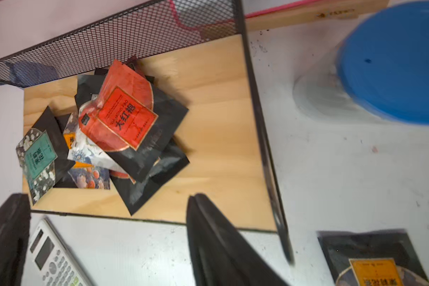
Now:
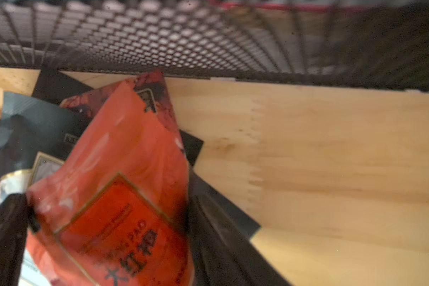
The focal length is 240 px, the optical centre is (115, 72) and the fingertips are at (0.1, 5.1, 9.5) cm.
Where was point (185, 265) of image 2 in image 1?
[148, 118]
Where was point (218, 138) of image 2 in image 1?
[162, 76]
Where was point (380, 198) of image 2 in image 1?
[226, 80]
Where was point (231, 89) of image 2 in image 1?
[164, 56]
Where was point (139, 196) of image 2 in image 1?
[124, 92]
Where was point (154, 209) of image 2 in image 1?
[130, 96]
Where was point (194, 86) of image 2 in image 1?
[150, 59]
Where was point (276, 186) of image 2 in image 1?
[187, 87]
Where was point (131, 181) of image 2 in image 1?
[121, 87]
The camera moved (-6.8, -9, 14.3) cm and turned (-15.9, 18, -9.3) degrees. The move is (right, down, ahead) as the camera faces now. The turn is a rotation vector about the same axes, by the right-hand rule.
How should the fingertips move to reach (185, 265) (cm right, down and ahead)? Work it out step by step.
Match in image 1: (148, 118)
Lens distortion: small
Corrected for the turn = (148, 118) rotated by (15.9, -18, 9.3) degrees = (69, 49)
Disparity in y = 49 - 265 = -216 px
Pixels from centre = 49 - 72 = -23 px
Depth = (focal length × move down - pixels from centre × move ahead) / disparity = (240 × (-9) - (-23) × 14.3) / (-216) = (-2160 - (-328.9)) / (-216) = -1831.1 / (-216) = 8.5 cm
Right of the camera ≈ 2.5 cm
Down from the camera ≈ 6.4 cm
Offset = (right, down, depth) - fingertips = (2.5, 6.4, 8.5) - (0.1, 5.1, 9.5) = (2.4, 1.3, -1.0) cm
Between the fingers? maybe
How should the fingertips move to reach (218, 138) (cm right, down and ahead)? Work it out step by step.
Match in image 1: (162, 76)
Lens distortion: small
Corrected for the turn = (162, 76) rotated by (15.9, -18, 9.3) degrees = (90, 10)
Disparity in x = 90 - 218 = -128 px
Pixels from centre = 90 - 115 = -25 px
Depth = (focal length × move right - pixels from centre × move ahead) / disparity = (240 × (-6.8) - (-25) × 14.3) / (-128) = (-1632 - (-357.5)) / (-128) = -1274.5 / (-128) = 10.0 cm
Right of the camera = (x - centre x) × depth / focal length = (218 - 115) × 10.0 / 240 = 4.3 cm
Down from the camera = (y - centre y) × depth / focal length = (138 - 72) × 10.0 / 240 = 2.8 cm
Offset = (right, down, depth) - fingertips = (4.3, 2.8, 10.0) - (0.1, 5.1, 9.5) = (4.2, -2.3, 0.5) cm
Between the fingers? no
